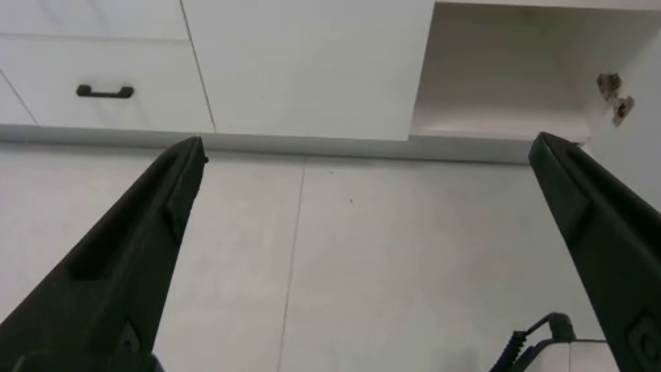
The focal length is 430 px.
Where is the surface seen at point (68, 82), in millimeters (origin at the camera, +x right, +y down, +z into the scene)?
(-458, -182, 760)

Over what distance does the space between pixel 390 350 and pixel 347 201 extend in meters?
0.29

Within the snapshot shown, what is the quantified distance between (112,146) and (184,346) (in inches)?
19.09

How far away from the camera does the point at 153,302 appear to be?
0.10 meters

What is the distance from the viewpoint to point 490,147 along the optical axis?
89.5cm

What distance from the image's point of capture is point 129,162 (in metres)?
0.91

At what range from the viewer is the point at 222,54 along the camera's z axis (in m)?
0.69

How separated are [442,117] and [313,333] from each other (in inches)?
18.69

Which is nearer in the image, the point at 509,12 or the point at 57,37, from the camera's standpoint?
the point at 57,37

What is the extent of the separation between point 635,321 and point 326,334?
2.142ft

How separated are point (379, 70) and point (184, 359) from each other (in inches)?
21.55

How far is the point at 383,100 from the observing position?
733 millimetres

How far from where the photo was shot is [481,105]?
870mm

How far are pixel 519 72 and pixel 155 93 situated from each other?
750 millimetres

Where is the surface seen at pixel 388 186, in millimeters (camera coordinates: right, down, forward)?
(120, 1, 884)

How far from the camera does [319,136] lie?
2.655 feet

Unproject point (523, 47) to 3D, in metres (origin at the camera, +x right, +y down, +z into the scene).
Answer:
(0.455, -0.323, 0.990)

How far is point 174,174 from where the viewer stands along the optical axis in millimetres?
111

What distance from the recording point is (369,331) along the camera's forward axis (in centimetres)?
70.0

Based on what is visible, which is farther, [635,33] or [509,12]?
[509,12]
